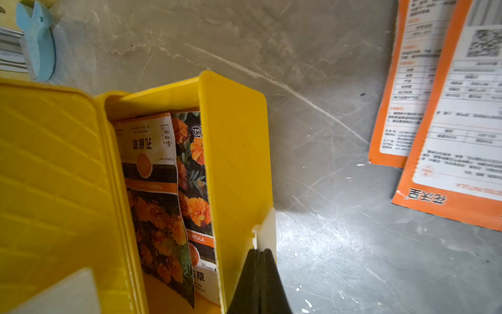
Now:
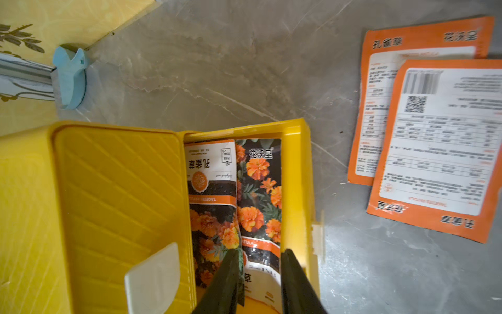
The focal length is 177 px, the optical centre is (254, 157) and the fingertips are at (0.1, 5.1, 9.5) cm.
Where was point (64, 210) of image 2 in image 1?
out of view
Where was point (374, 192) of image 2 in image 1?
[405, 176]
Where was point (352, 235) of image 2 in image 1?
[370, 230]
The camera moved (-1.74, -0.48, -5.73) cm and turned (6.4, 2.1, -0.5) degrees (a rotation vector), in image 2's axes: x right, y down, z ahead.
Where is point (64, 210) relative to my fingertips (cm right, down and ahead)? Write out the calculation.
Match in image 1: out of view, so can't triangulate
Depth: about 8.2 cm
Right of the camera: about -8.9 cm
Down from the camera: about 2.3 cm
From the fingertips = (right, down, depth) - fingertips = (-8.9, 2.3, 8.2) - (0.1, 5.1, 9.5) = (-9.0, -2.8, -1.3) cm
Between the fingers? no
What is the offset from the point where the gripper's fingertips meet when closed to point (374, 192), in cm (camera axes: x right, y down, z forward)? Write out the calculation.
Match in image 1: (405, 176)
Lens distortion: small
With the camera's turn undone = (405, 176) rotated by (-6.4, -2.1, 0.5) degrees = (397, 197)
Disparity in x = 397 - 374 = 23 px
Pixels from centre = 397 - 254 = 143 px
Depth = (focal length * move right - pixels from centre * move ahead) / disparity = (177 * (-1.74) - 143 * (-5.73)) / 23 = (-307.98 - (-819.39)) / 23 = 511.41 / 23 = 22.2 cm
Right of the camera: about 15.0 cm
Down from the camera: about 4.0 cm
From the fingertips = (right, down, depth) - fingertips = (15.0, 4.0, 22.2) - (0.1, 5.1, 9.5) = (14.9, -1.1, 12.7) cm
Between the fingers? no
